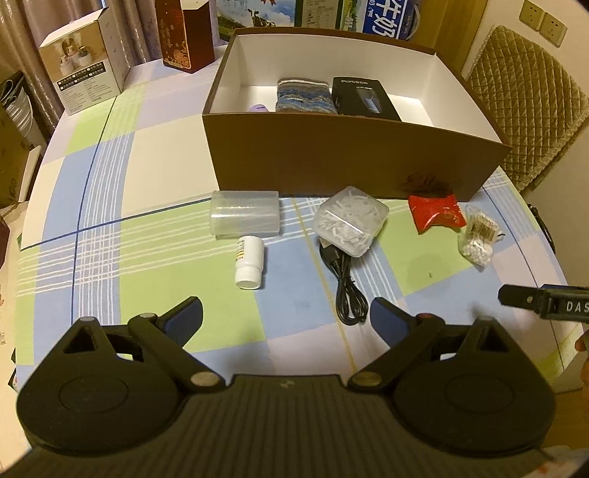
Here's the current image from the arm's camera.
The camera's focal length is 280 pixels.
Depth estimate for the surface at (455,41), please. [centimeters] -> 64.5
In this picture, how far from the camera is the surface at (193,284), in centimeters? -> 26.5
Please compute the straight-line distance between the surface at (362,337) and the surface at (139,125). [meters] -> 0.444
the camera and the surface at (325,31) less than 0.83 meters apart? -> yes
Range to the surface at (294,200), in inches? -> 12.7
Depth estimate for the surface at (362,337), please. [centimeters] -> 24.8
